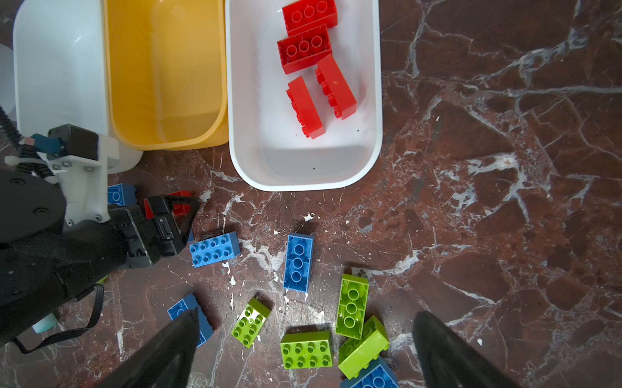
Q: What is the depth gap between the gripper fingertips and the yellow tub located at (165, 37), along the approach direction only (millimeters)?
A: 338 mm forward.
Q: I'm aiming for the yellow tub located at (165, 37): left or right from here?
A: Left!
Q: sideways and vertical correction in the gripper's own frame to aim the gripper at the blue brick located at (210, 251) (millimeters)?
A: It's 124 mm to the left and 113 mm down in the gripper's frame.
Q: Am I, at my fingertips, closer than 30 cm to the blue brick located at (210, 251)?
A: yes
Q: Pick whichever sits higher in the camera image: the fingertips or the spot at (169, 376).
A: The fingertips are higher in the camera image.
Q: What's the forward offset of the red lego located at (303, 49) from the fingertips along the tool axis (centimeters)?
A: About 26.4 cm.
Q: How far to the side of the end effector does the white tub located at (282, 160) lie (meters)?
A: I'd say 0.025 m to the left.
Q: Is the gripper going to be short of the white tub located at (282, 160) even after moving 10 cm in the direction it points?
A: yes
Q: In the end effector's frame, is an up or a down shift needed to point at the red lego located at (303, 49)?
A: To aim directly at the red lego located at (303, 49), the end effector must shift, in its own frame, up.
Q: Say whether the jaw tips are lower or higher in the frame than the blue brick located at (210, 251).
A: In the frame, the jaw tips appear lower than the blue brick located at (210, 251).
